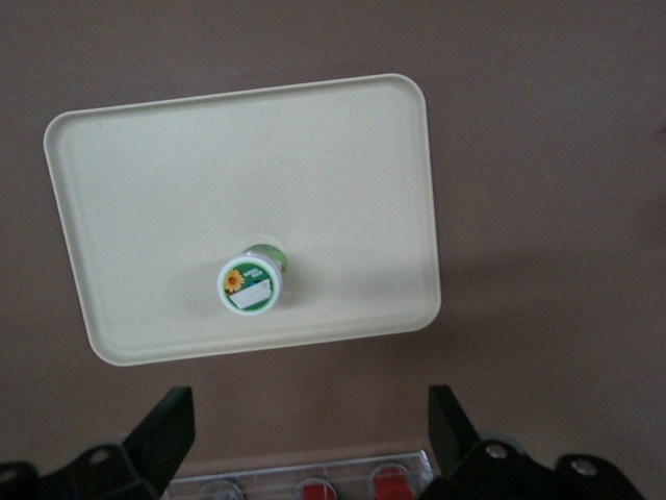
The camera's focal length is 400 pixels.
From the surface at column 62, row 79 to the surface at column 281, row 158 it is 0.228 m.
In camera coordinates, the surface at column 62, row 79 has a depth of 0.394 m.
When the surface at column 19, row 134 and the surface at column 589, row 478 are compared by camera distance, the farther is the surface at column 19, row 134.
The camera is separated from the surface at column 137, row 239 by 0.420 m.
